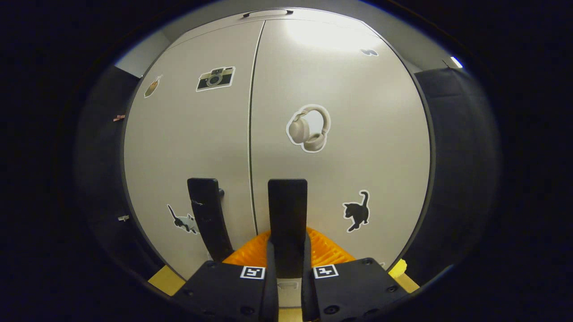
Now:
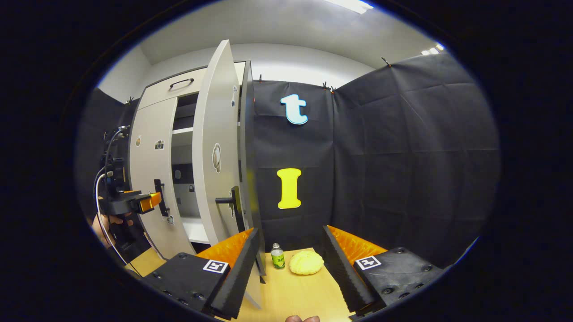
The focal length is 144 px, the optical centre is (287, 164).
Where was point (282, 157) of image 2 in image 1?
hidden
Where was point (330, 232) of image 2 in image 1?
on the gripper
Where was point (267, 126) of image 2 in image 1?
hidden
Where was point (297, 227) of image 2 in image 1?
hidden
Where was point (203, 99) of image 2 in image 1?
moved
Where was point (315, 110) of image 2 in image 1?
hidden
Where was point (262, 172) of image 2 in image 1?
hidden
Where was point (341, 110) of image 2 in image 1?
hidden
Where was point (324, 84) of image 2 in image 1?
hidden
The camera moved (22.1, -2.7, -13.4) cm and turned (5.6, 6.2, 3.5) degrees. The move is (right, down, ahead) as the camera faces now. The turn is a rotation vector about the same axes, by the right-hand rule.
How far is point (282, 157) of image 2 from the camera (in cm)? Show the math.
Match in image 1: hidden, so can't triangulate
Depth: about 94.6 cm
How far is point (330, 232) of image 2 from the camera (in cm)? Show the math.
Match in image 1: it moves with the camera, so can't triangulate
Depth: about 12.4 cm
